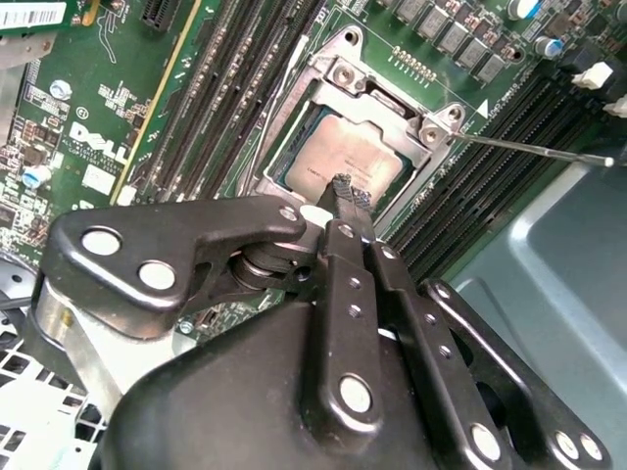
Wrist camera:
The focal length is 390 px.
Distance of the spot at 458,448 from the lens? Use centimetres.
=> 6.2
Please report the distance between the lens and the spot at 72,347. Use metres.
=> 0.070
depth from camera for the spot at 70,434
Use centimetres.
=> 21.9
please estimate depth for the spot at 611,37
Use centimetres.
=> 15.6
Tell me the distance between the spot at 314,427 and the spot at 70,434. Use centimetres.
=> 22.7
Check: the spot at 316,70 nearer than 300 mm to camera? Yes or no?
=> Yes
